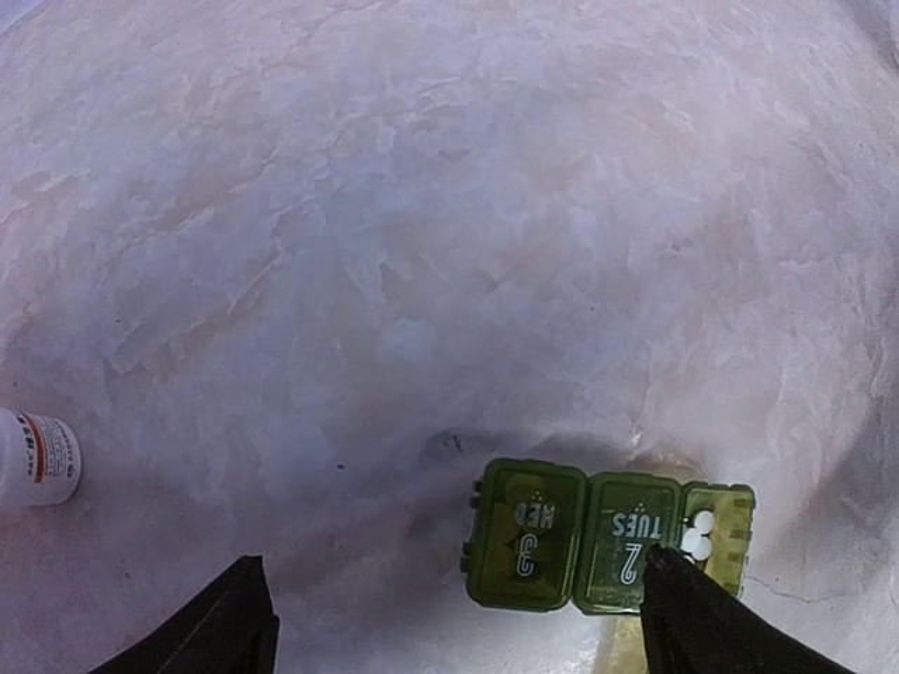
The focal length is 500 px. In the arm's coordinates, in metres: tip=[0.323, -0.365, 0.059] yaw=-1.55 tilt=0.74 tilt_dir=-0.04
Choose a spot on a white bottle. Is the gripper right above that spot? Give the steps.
White bottle: at (38, 448)
Where the gripper would land: (447, 550)
Offset right in the image ≈ -0.135 m
Offset up in the image ≈ 0.025 m
Image right, in the arm's axes = (cos(yaw), sin(yaw)) = (cos(-1.55), sin(-1.55)) = (0.021, -1.000)
Image up, in the arm's axes = (-sin(yaw), cos(yaw)) = (1.000, 0.021)
Move = offset right · image right + offset up · image up = -0.135 · (0.021, -1.000) + 0.025 · (1.000, 0.021) = (0.022, 0.136) m
Goal = tip + move = (0.323, -0.365) + (0.022, 0.136) = (0.345, -0.229) m
Length of the move = √(0.022² + 0.136²) = 0.138 m
Lined up (within 0.02 m)? 0.138 ≥ 0.02, so no
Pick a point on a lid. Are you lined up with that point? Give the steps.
Lid: at (520, 555)
Where the gripper would land: (447, 550)
Offset right in the image ≈ 0.018 m
Offset up in the image ≈ 0.002 m
Image right, in the arm's axes = (cos(yaw), sin(yaw)) = (cos(-1.55), sin(-1.55)) = (0.021, -1.000)
Image up, in the arm's axes = (-sin(yaw), cos(yaw)) = (1.000, 0.021)
Move = offset right · image right + offset up · image up = 0.018 · (0.021, -1.000) + 0.002 · (1.000, 0.021) = (0.002, -0.018) m
Goal = tip + move = (0.323, -0.365) + (0.002, -0.018) = (0.325, -0.383) m
Length of the move = √(0.002² + (-0.018)²) = 0.018 m
Lined up (within 0.02 m)? 0.018 < 0.02, so yes
